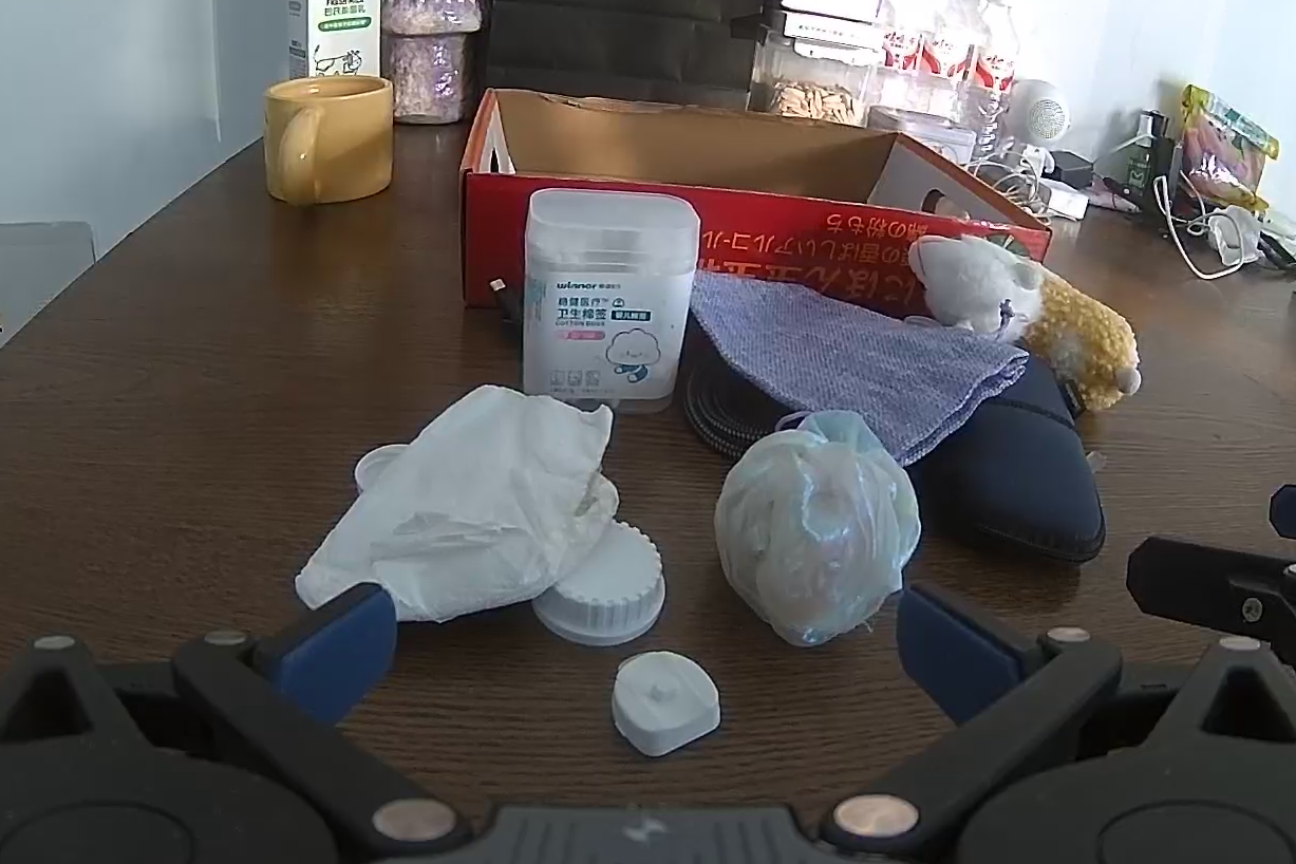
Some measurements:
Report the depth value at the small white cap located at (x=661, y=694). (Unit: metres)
0.198 metres
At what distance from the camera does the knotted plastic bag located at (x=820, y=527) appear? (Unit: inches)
8.2 inches
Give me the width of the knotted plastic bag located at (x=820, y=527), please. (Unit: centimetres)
6.0 centimetres
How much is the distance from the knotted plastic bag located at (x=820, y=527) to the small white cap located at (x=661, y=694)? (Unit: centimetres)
6.2 centimetres
